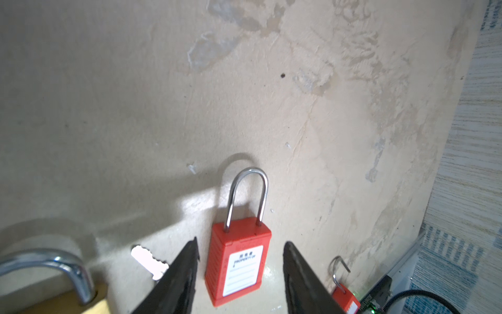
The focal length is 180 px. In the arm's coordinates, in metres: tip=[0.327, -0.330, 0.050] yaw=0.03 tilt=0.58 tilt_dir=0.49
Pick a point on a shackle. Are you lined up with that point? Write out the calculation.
Shackle: at (250, 170)
Going straight down, the gripper lands at: (219, 225)
Gap right in the image ≈ 0.025 m
Gap up in the image ≈ 0.031 m
Image right, in the arm's axes = (cos(yaw), sin(yaw)) = (cos(0.03), sin(0.03)) = (1.000, 0.030)
Image up, in the arm's axes = (-sin(yaw), cos(yaw)) = (-0.030, 1.000)
Move = gap right × image right + gap up × image up = 0.025 × (1.000, 0.030) + 0.031 × (-0.030, 1.000) = (0.024, 0.032) m
Goal = tip + move = (0.327, -0.330) + (0.024, 0.032) = (0.351, -0.298) m
Distance to move = √(0.024² + 0.032²) = 0.040 m
Lined up (within 0.02 m)? 0.040 ≥ 0.02, so no
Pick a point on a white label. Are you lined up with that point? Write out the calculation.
White label: at (241, 278)
Going straight down, the gripper lands at: (219, 225)
Gap right in the image ≈ 0.011 m
Gap up in the image ≈ -0.035 m
Image right, in the arm's axes = (cos(yaw), sin(yaw)) = (cos(0.03), sin(0.03)) = (1.000, 0.030)
Image up, in the arm's axes = (-sin(yaw), cos(yaw)) = (-0.030, 1.000)
Move = gap right × image right + gap up × image up = 0.011 × (1.000, 0.030) + (-0.035) × (-0.030, 1.000) = (0.012, -0.035) m
Goal = tip + move = (0.327, -0.330) + (0.012, -0.035) = (0.339, -0.365) m
Distance to move = √(0.012² + (-0.035)²) = 0.037 m
Lined up (within 0.02 m)? 0.037 ≥ 0.02, so no
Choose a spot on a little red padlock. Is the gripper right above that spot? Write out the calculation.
Little red padlock: at (239, 243)
Going straight down, the gripper lands at: (219, 225)
Gap right in the image ≈ 0.009 m
Gap up in the image ≈ -0.008 m
Image right, in the arm's axes = (cos(yaw), sin(yaw)) = (cos(0.03), sin(0.03)) = (1.000, 0.030)
Image up, in the arm's axes = (-sin(yaw), cos(yaw)) = (-0.030, 1.000)
Move = gap right × image right + gap up × image up = 0.009 × (1.000, 0.030) + (-0.008) × (-0.030, 1.000) = (0.009, -0.008) m
Goal = tip + move = (0.327, -0.330) + (0.009, -0.008) = (0.336, -0.338) m
Distance to move = √(0.009² + (-0.008)²) = 0.012 m
Lined up (within 0.02 m)? 0.012 < 0.02, so yes
